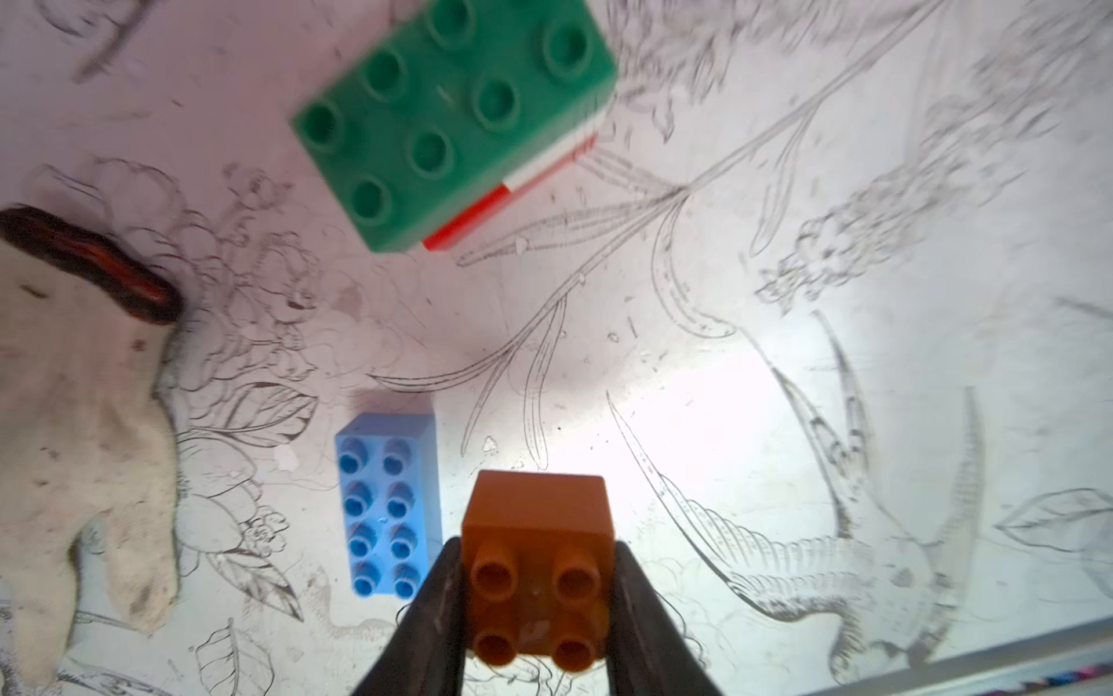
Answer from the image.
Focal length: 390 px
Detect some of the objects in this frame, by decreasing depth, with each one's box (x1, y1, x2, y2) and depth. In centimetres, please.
blue toy brick: [335, 414, 443, 600]; 13.9 cm
green toy brick: [292, 0, 617, 252]; 7.6 cm

